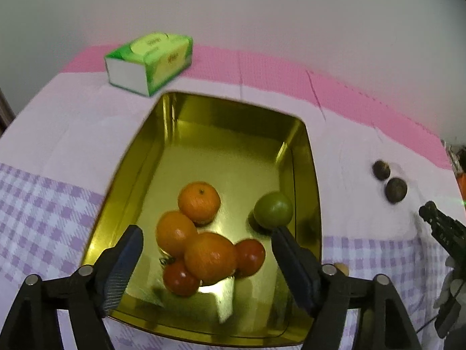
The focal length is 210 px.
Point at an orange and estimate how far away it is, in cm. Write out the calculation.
Location: (198, 200)
Endpoints: (183, 188), (215, 214)
Size in the image = √((215 − 183)² + (214 − 188)²) = 41 px
Actual size ≈ 3.6 cm
Distance from the camera = focal length × actual size / size in the image = 210 × 3.6 / 41 = 18.4 cm
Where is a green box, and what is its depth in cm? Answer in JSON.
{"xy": [142, 65], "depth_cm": 25.6}
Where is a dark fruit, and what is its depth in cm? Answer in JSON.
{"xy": [381, 168], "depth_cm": 24.2}
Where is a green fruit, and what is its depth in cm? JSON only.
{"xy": [273, 209], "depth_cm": 17.6}
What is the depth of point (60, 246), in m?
0.16
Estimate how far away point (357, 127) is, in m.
0.32
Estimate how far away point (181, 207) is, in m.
0.18
